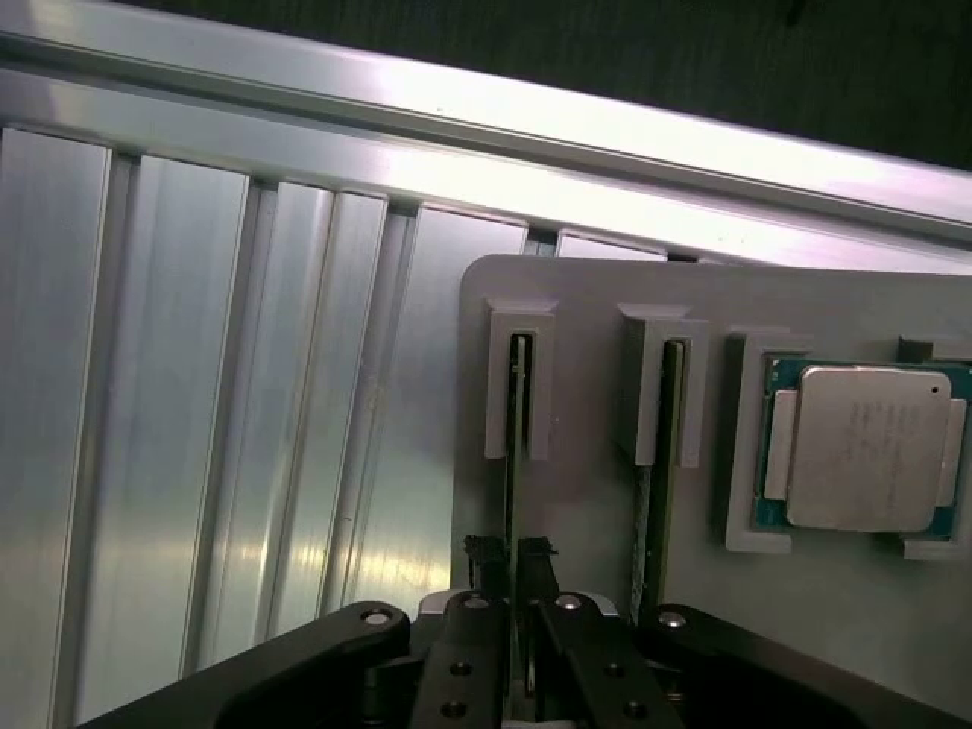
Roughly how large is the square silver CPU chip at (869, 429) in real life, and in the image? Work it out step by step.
Actual span ≈ 4.3 cm
Edges: (861, 531), (875, 366)
Span in the image = √((875 - 861)² + (531 - 366)²) = 166 px
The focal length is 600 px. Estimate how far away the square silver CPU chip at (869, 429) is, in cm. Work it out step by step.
Depth = focal length · actual span / span in the image = 600 · 4.3 / 166 = 15.5 cm
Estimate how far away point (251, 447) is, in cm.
17.5
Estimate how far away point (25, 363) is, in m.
0.173
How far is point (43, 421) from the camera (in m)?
0.175
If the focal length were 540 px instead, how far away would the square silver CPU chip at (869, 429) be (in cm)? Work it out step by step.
Depth = focal length · actual span / span in the image = 540 · 4.3 / 166 = 14.0 cm
